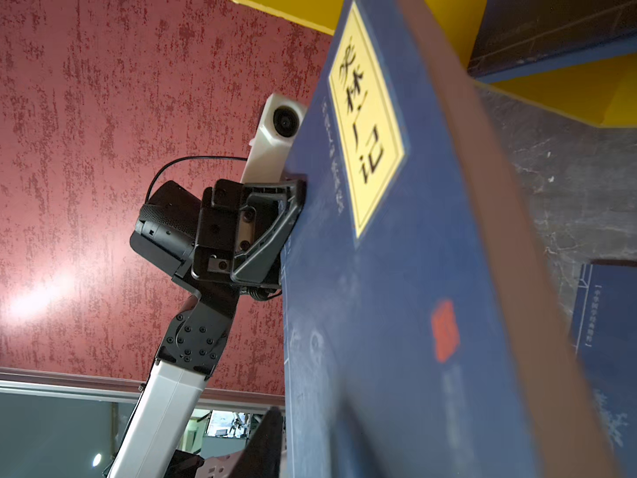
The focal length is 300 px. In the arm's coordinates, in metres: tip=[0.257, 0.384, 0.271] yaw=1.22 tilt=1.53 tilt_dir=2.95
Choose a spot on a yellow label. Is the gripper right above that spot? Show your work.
Yellow label: at (369, 130)
Where the gripper would land: (341, 426)
Offset right in the picture ≈ 0.074 m
Offset up in the picture ≈ 0.046 m
Picture right, in the arm's axes = (cos(yaw), sin(yaw)) = (cos(1.22), sin(1.22)) = (0.344, 0.939)
Picture up, in the arm's axes = (-sin(yaw), cos(yaw)) = (-0.939, 0.344)
Move = offset right * picture right + offset up * picture up = 0.074 * (0.344, 0.939) + 0.046 * (-0.939, 0.344) = (-0.018, 0.085) m
Goal = tip + move = (0.257, 0.384) + (-0.018, 0.085) = (0.239, 0.469) m
Length of the move = sqrt((-0.018)^2 + 0.085^2) = 0.087 m
Lined up (within 0.02 m)? 0.087 >= 0.02, so no
